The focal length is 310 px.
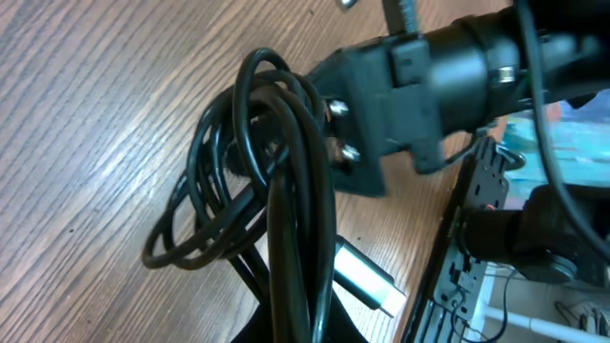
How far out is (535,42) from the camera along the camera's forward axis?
0.470ft

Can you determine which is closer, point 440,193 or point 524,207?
point 524,207

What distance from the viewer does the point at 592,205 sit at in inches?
10.42

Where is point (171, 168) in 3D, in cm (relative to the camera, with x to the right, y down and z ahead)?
(-12.5, -0.3, 28.5)

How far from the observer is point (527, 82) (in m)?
0.151

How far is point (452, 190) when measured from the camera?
0.426 metres

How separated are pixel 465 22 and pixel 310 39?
0.235 meters

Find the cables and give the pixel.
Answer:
(254,163)

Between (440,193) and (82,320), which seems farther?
(440,193)

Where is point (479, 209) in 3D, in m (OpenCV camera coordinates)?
(0.226, 0.049, 0.401)

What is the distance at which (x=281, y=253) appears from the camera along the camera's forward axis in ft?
0.236

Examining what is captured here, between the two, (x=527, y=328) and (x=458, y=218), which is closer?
(x=458, y=218)

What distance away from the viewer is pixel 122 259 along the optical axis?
0.854ft

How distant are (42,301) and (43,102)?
158 mm

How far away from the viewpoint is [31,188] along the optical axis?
0.242 m

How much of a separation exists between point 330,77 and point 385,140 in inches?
1.42

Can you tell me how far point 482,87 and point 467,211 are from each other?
0.286 meters

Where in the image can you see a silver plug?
[363,279]

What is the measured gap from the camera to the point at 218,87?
0.313 m
